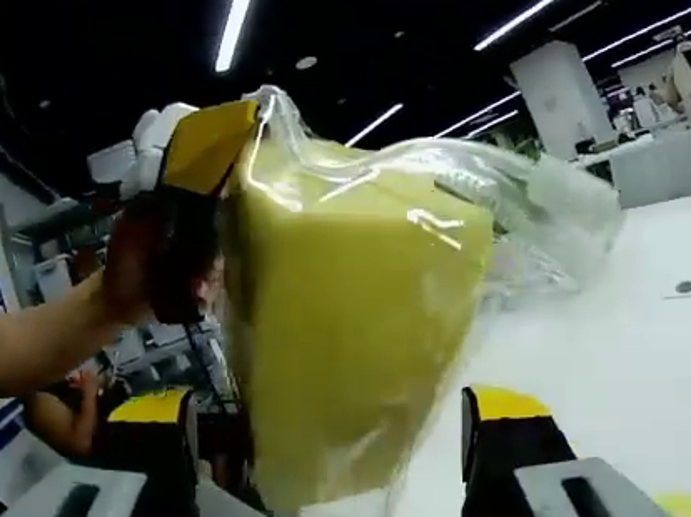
Depth-wise, which is further back, pixel (496, 27) or pixel (553, 399)?
pixel (496, 27)

Pixel (491, 27) closer than pixel (559, 115)?
yes

Find the distance between pixel (204, 282) and the camera. Round it.
20 cm

In this picture, how far from the camera is pixel (279, 207)? Round it.
8 cm

Is pixel (548, 329) nearer than 90 cm to the camera or not?
yes

